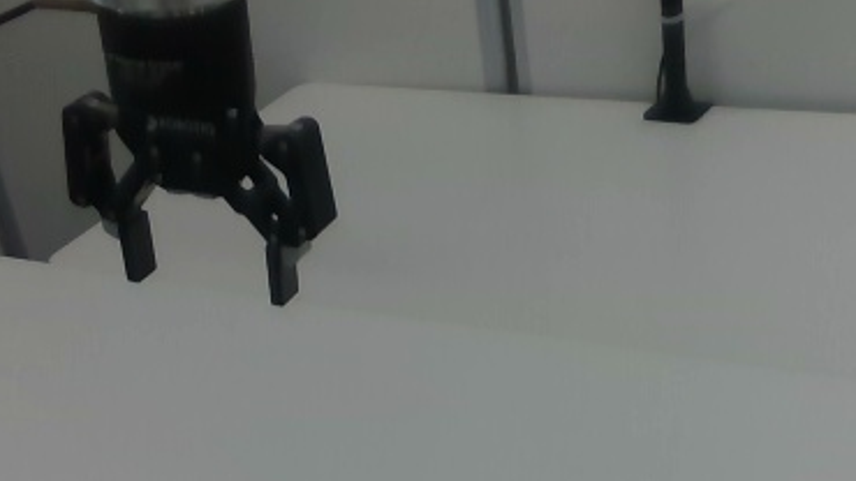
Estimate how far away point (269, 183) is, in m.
0.76
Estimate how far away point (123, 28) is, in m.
0.69
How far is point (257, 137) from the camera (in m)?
0.73
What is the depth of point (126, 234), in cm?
79.0
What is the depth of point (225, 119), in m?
0.73
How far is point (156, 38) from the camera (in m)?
0.69
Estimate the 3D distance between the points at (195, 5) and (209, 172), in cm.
8.8
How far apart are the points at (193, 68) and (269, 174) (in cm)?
8.3
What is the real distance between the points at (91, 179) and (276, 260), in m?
0.12
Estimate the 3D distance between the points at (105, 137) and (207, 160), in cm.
7.3
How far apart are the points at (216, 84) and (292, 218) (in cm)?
8.0
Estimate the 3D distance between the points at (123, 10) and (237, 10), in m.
0.06
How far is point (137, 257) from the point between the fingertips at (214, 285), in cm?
4.7
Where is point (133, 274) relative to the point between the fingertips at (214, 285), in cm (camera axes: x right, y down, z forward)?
-4.7, -0.7, 0.2
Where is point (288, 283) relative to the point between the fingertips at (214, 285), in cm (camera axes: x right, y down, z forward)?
4.6, 0.1, -2.9
